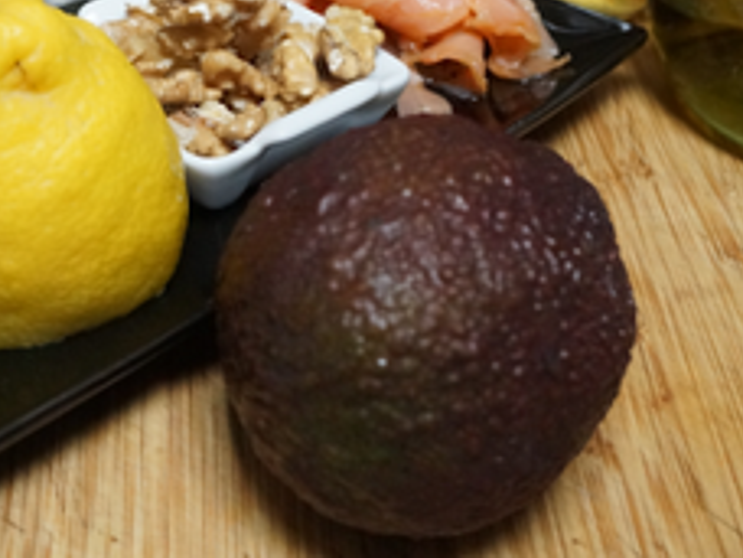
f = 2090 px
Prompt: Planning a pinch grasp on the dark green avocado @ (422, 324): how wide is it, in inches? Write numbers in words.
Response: three inches

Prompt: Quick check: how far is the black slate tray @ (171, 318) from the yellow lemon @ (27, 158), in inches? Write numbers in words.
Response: two inches

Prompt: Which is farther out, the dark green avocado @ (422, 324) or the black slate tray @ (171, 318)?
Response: the black slate tray

